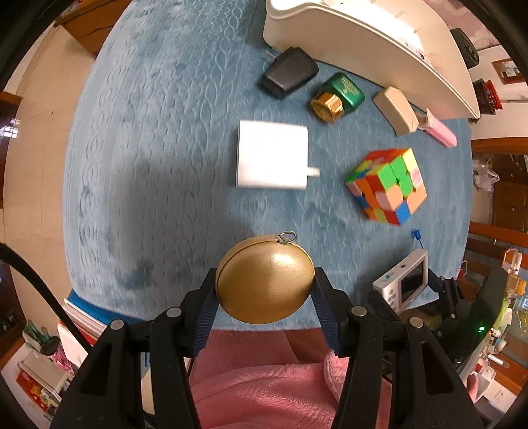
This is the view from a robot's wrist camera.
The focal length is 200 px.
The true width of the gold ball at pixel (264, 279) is two inches.
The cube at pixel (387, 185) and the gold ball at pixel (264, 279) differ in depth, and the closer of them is the gold ball.
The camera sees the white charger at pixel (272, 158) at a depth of six inches.
